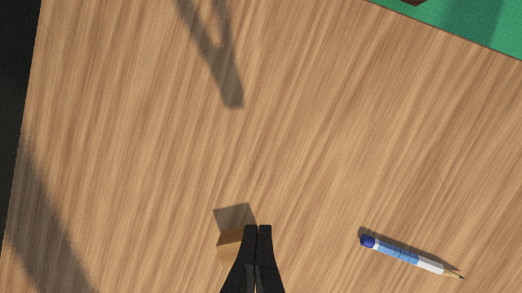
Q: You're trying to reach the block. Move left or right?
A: Left.
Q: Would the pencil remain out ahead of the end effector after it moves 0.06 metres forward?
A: Yes.
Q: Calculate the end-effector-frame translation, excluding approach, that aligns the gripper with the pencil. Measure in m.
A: Right by 0.135 metres, then down by 0.064 metres.
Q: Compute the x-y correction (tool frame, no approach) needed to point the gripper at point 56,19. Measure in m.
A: Left by 0.178 metres, then up by 0.147 metres.
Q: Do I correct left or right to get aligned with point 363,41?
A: Right.
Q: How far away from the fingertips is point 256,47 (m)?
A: Around 0.154 metres.
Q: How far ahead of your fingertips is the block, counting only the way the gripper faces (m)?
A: Around 0.065 metres.
